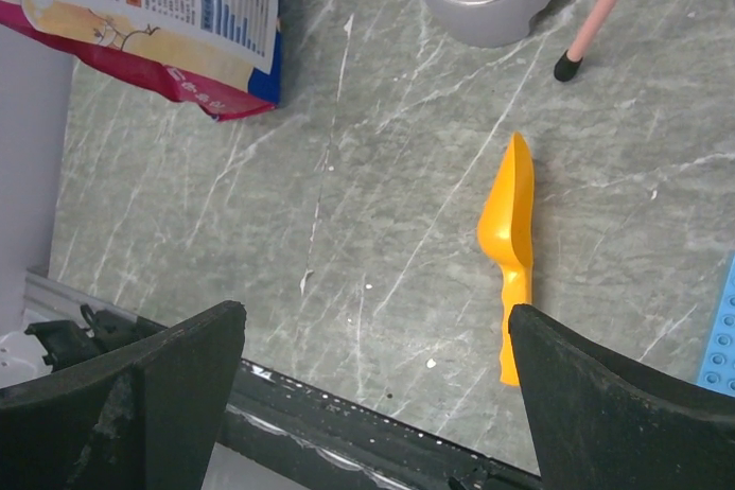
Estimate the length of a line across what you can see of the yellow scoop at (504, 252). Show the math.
Physical size ≈ 21.1 cm
Edges: (503, 382), (506, 152)
Apparent size = √((506 - 503)² + (382 - 152)²) = 230 px
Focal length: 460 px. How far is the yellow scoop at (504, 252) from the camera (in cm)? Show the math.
Distance = focal length · physical size / apparent size = 460 · 21.1 / 230 = 42.2 cm
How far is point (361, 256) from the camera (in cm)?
51.7
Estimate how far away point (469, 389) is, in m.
0.47
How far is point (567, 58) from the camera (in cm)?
40.1
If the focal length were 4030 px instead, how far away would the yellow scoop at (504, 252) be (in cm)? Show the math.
Distance = focal length · physical size / apparent size = 4030 · 21.1 / 230 = 369.7 cm
